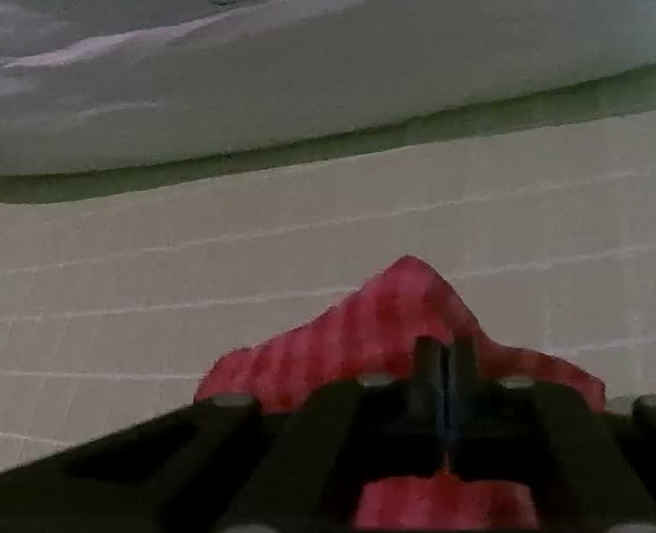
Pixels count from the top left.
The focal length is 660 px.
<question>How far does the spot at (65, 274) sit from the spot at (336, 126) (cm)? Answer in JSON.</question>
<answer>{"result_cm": 23.4}</answer>
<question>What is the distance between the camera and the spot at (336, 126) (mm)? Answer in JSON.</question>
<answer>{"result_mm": 392}</answer>
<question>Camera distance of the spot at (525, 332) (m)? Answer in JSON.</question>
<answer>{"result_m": 0.275}</answer>
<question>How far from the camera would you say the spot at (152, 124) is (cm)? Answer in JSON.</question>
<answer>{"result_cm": 41.9}</answer>
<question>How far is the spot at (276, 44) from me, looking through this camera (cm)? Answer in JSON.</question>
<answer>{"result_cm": 33.6}</answer>
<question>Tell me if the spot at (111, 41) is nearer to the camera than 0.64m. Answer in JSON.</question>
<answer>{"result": true}</answer>
